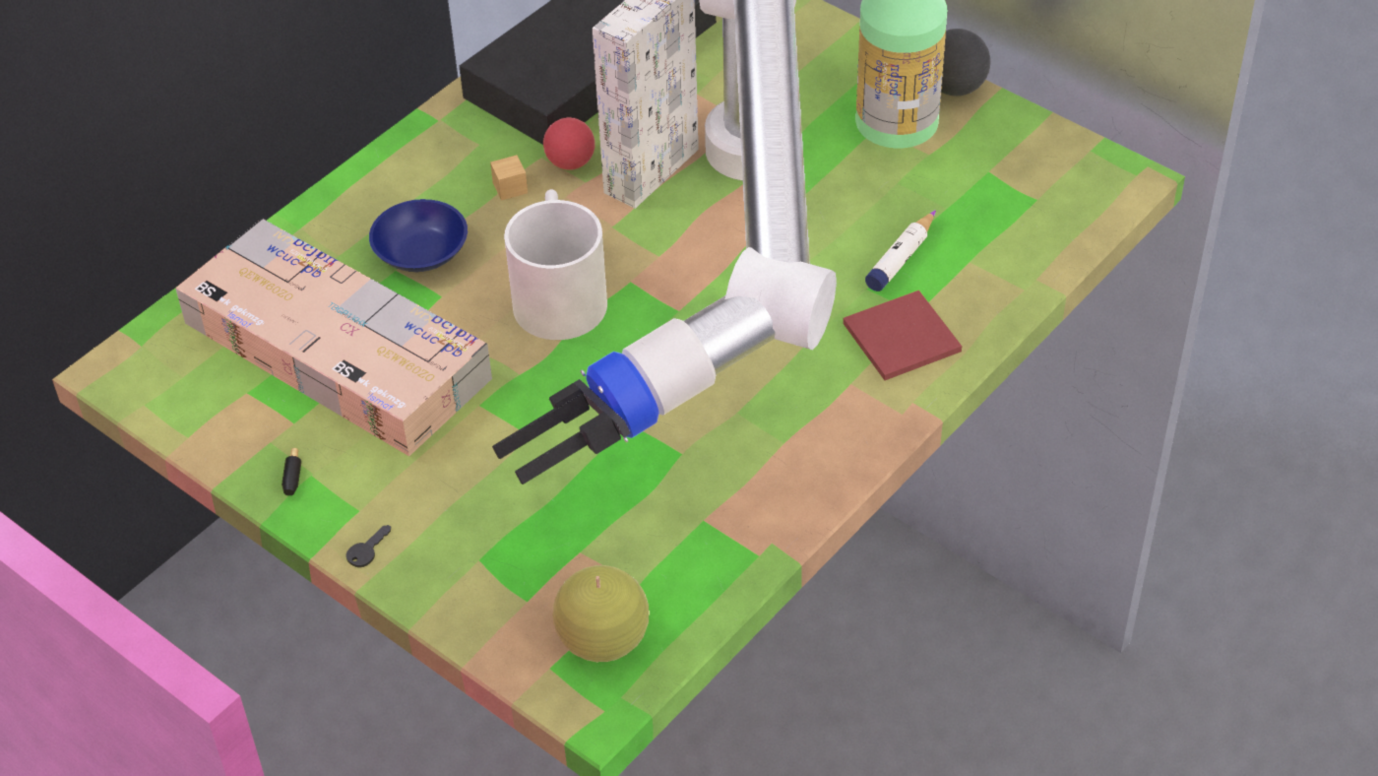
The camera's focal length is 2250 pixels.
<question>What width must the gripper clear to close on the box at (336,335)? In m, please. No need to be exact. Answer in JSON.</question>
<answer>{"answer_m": 0.1}</answer>
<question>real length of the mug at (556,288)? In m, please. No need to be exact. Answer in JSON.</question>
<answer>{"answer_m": 0.1}</answer>
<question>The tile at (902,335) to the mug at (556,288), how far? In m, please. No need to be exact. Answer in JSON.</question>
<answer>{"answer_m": 0.3}</answer>
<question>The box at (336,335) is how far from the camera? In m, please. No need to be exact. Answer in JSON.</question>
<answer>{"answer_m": 1.7}</answer>
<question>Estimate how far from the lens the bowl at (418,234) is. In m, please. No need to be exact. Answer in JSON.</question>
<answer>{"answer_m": 1.8}</answer>
